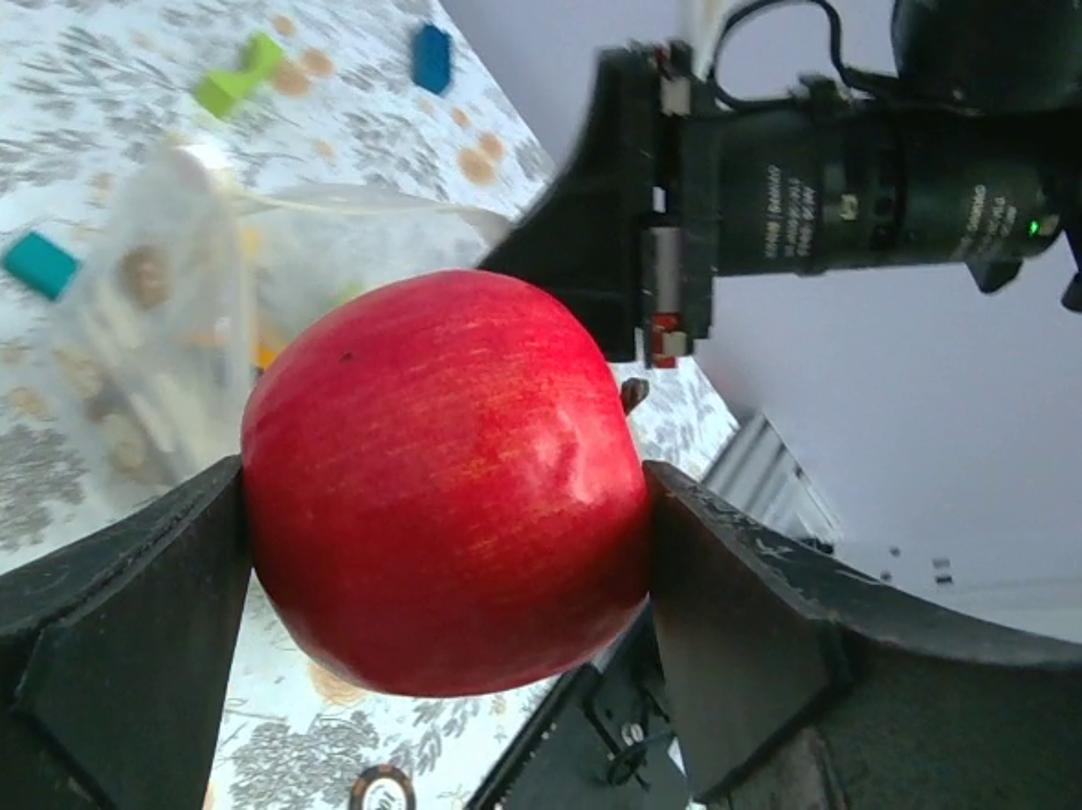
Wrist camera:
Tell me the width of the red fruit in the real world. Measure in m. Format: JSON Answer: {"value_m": 0.066}
